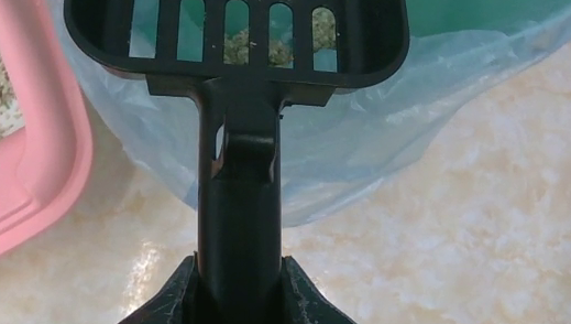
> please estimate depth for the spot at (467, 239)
Approx. 436 mm
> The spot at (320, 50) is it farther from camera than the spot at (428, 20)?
No
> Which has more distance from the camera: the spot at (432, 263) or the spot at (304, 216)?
The spot at (432, 263)
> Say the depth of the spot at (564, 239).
Approx. 447 mm
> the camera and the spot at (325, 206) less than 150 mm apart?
No
